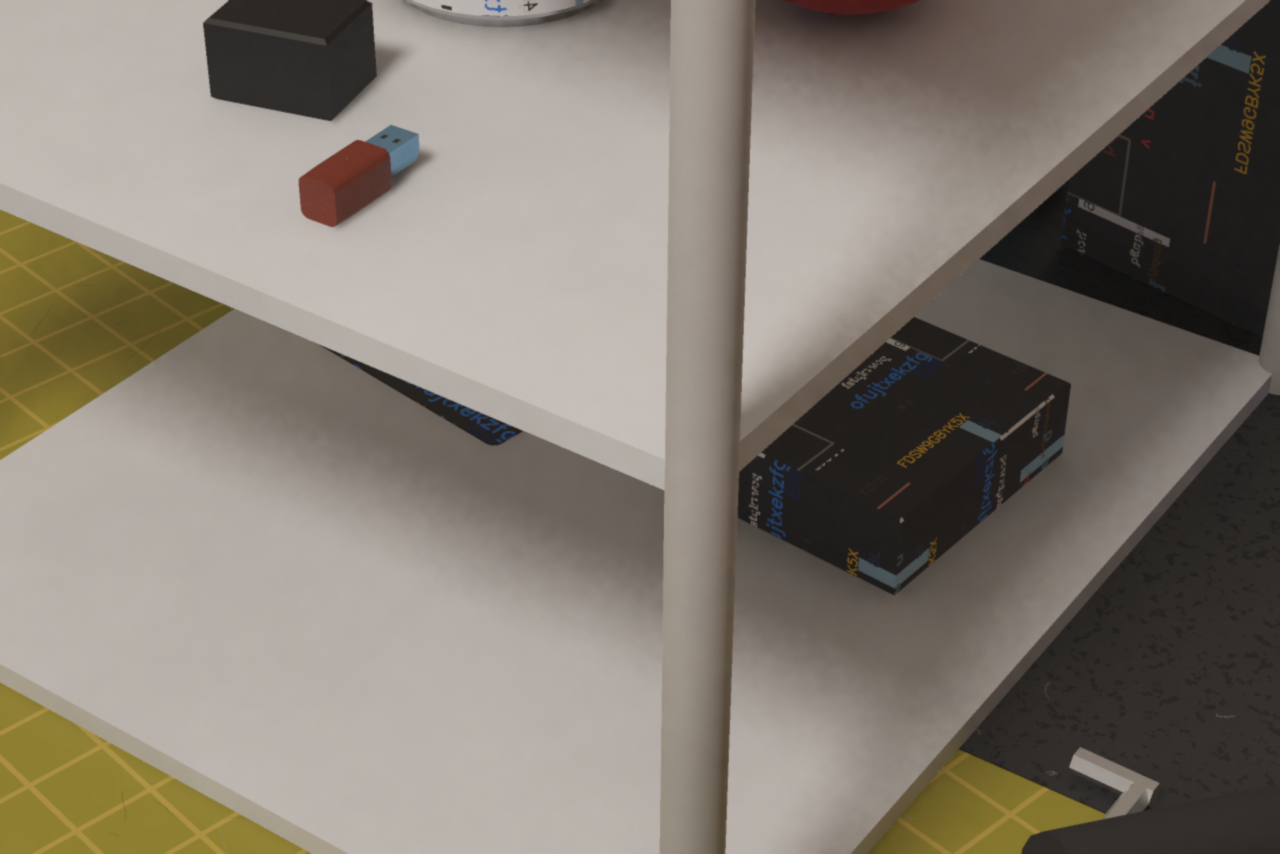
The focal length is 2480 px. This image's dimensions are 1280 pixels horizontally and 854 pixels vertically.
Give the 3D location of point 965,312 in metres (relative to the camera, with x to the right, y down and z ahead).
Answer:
(0.108, -0.038, 0.822)

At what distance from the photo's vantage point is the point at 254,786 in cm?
63.8

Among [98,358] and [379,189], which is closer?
[379,189]

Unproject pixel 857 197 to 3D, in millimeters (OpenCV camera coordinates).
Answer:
(49, -52, 564)

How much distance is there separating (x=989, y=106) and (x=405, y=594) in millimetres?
220

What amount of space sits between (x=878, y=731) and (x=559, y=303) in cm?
18.6

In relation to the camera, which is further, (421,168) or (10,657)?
(10,657)

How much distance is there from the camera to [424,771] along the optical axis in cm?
64.3

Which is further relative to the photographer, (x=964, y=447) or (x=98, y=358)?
(x=98, y=358)

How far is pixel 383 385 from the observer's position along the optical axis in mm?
786

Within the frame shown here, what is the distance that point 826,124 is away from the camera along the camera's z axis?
1.941ft

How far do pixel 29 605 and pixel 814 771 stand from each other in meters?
0.226

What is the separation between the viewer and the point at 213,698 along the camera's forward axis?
665 mm

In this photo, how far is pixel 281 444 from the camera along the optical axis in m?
0.760

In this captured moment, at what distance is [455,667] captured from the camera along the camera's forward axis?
67.6 centimetres

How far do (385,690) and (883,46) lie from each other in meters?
0.216

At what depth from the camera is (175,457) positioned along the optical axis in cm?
75.4
